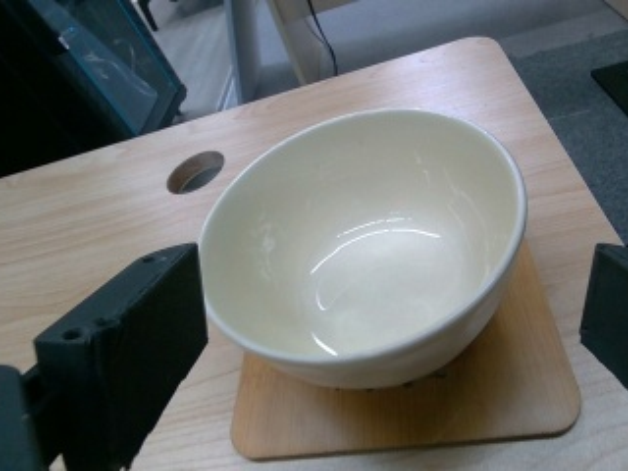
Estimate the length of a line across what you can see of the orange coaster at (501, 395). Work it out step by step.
Real span ≈ 14.0 cm
Edges: (236, 446), (556, 333)
Span in the image = √((556 - 236)² + (446 - 333)²) = 339 px
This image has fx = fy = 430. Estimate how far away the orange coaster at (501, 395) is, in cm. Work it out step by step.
Distance from the camera = focal length · real span / span in the image = 430 · 14.0 / 339 = 17.8 cm
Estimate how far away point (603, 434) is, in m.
0.147
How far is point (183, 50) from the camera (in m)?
2.498
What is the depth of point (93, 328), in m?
0.060
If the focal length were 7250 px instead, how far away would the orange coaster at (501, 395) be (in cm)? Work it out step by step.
Distance from the camera = focal length · real span / span in the image = 7250 · 14.0 / 339 = 299.4 cm
